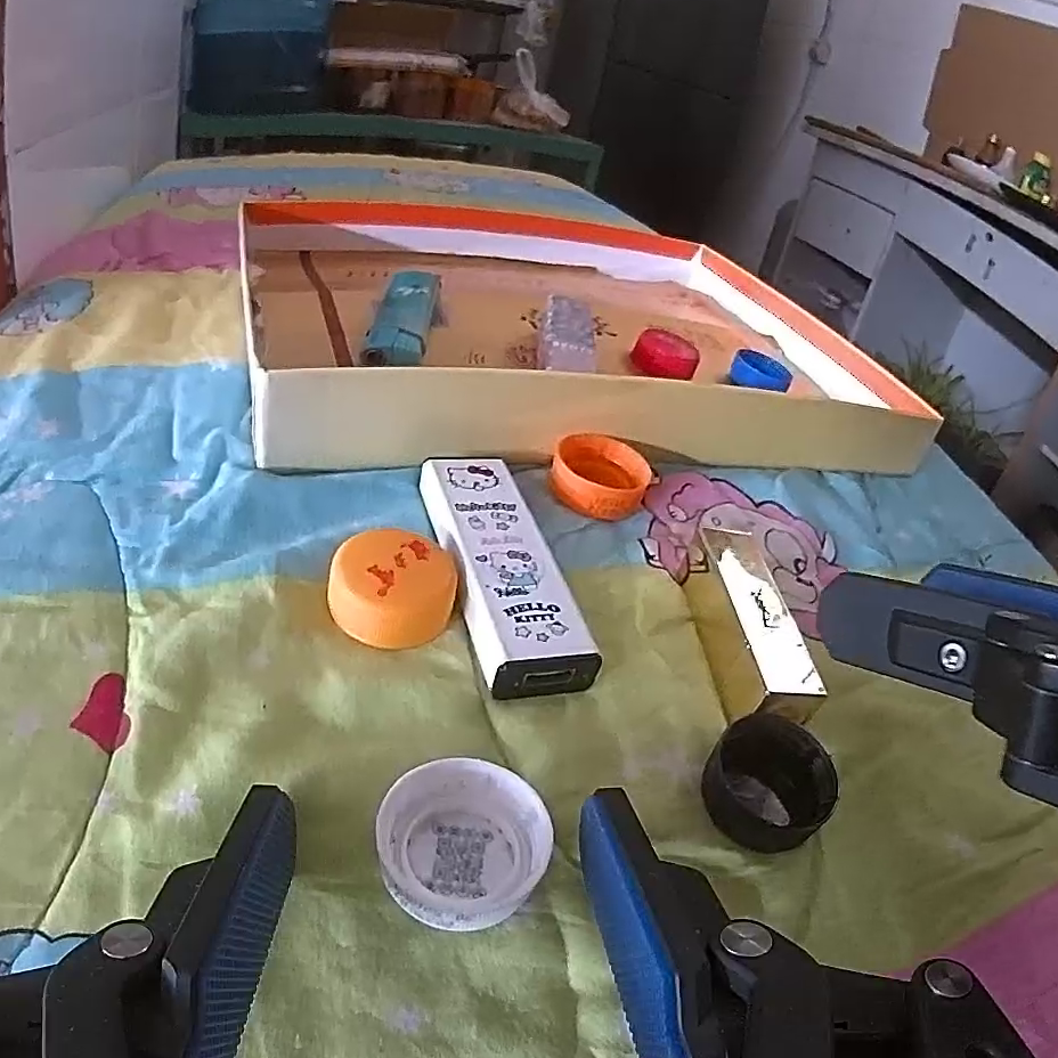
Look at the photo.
Operator: Given a 2 centimeters finger opening, is the white cap at <458, 829> narrow enough? Answer yes or no.
Robot: no
Operator: I'm curious, is the orange cap at <389, 577> narrower than 5 centimeters? Answer yes or no.
Robot: yes
Operator: To be at the orange-rimmed box at <319, 263>, must the orange cap at <389, 577> go farther from the camera or closer to it?
Robot: farther
Operator: Compared with the orange-rimmed box at <319, 263>, is the white cap at <458, 829> farther from the camera or closer to it?
Robot: closer
